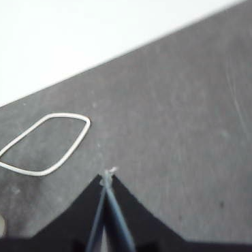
which is nearer, the point at (107, 182) or the point at (56, 191)
a. the point at (56, 191)
b. the point at (107, 182)
-> b. the point at (107, 182)
Which of these is closer to the viewer: the point at (173, 180) or the point at (95, 175)?
a. the point at (95, 175)
b. the point at (173, 180)
-> b. the point at (173, 180)
distance from camera to the point at (19, 119)?
a. 1.469 m
b. 0.204 m
c. 0.394 m
d. 0.761 m
-> d. 0.761 m
